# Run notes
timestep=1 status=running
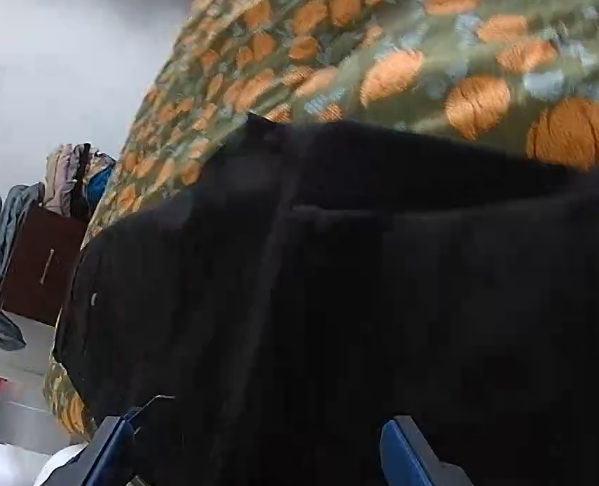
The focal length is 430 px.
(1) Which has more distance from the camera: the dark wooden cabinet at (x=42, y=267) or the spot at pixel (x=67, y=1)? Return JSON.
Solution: {"result": "spot at pixel (x=67, y=1)"}
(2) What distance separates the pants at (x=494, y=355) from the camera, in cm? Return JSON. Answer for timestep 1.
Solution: {"result_cm": 12.6}
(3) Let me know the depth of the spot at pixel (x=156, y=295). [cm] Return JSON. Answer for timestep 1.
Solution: {"result_cm": 29.0}
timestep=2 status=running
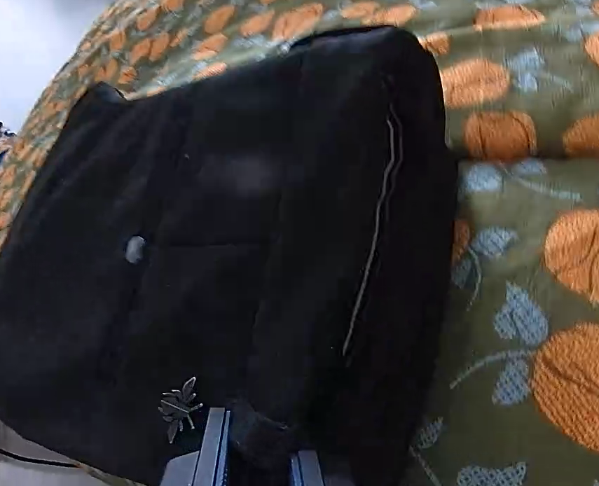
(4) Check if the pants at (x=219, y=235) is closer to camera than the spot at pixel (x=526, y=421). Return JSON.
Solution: {"result": false}
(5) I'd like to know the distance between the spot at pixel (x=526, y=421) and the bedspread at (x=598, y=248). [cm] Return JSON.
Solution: {"result_cm": 6.5}
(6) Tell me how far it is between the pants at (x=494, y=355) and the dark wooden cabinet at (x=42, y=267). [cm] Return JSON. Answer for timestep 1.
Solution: {"result_cm": 154.6}
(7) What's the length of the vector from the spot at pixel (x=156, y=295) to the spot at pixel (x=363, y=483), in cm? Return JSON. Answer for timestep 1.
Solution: {"result_cm": 20.4}
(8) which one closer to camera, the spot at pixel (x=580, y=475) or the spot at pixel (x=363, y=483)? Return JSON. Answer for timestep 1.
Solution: {"result": "spot at pixel (x=580, y=475)"}
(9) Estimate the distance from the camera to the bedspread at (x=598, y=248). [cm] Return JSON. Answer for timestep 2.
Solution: {"result_cm": 12.6}
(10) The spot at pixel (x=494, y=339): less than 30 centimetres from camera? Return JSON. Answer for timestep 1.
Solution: {"result": true}
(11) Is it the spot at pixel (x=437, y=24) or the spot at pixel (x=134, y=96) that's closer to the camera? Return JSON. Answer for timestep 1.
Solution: {"result": "spot at pixel (x=437, y=24)"}
